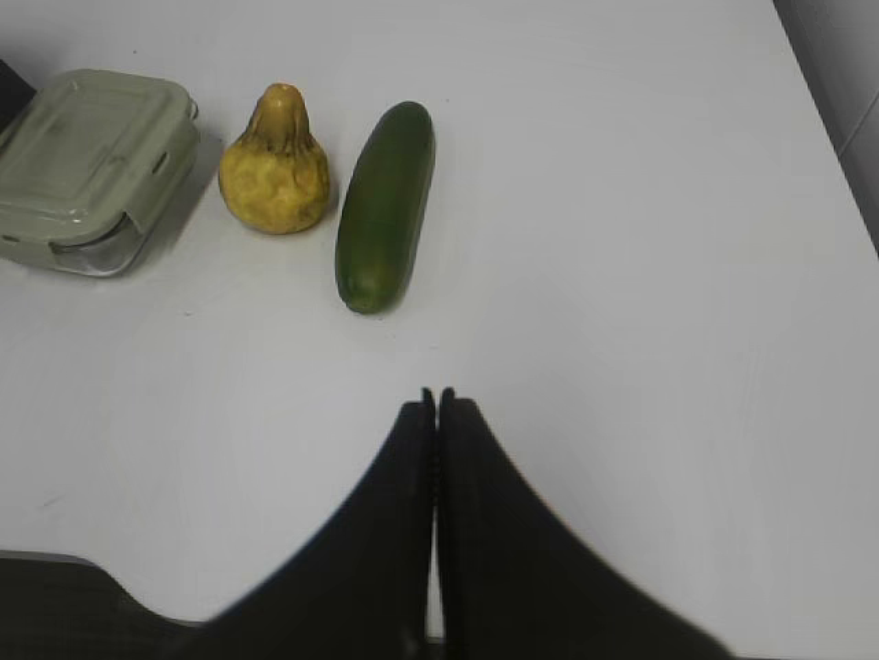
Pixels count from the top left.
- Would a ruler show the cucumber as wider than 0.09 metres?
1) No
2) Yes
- 1) No
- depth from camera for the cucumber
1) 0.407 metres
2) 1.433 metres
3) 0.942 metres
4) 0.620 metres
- 1) 0.407 metres
